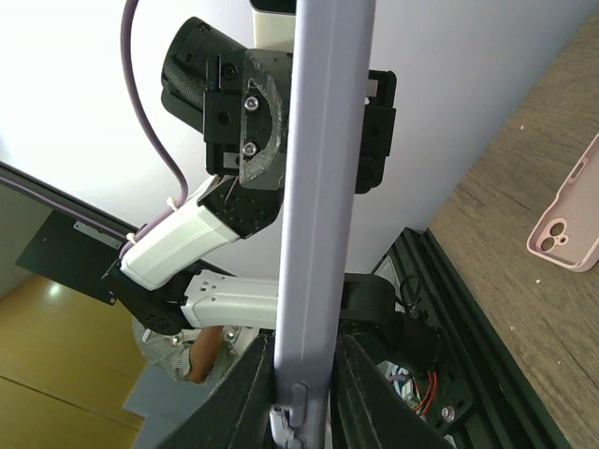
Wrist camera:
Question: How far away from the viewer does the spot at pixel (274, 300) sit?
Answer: Estimated at 17 inches.

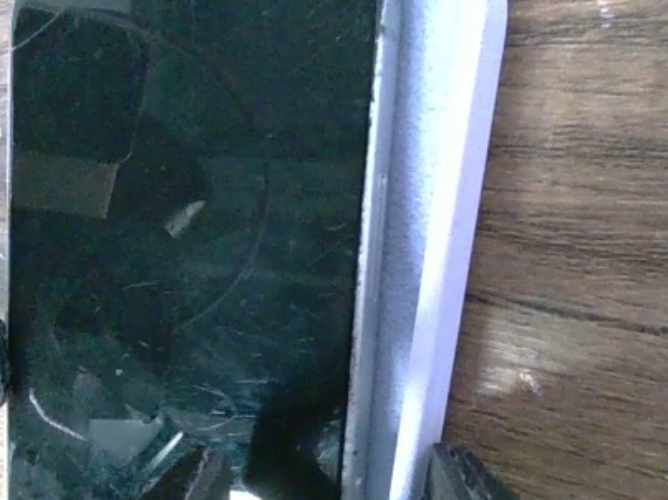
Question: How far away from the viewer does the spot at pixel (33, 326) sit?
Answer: Estimated at 5 inches.

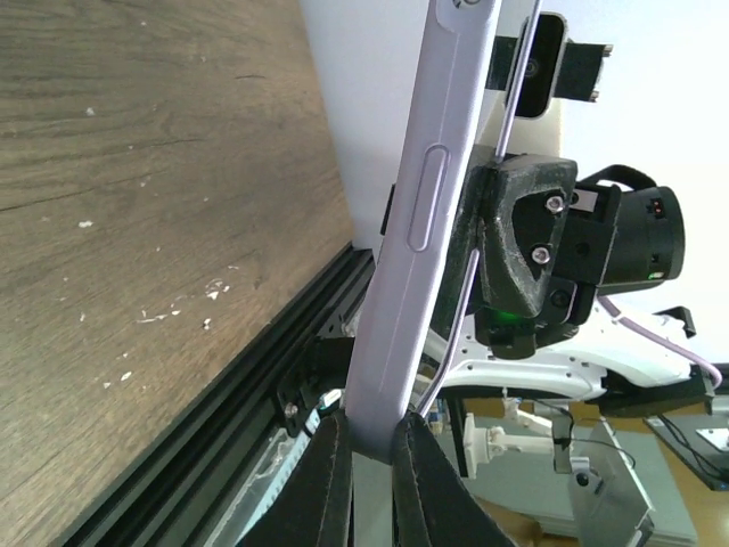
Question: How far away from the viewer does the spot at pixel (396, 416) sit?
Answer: Estimated at 4 inches.

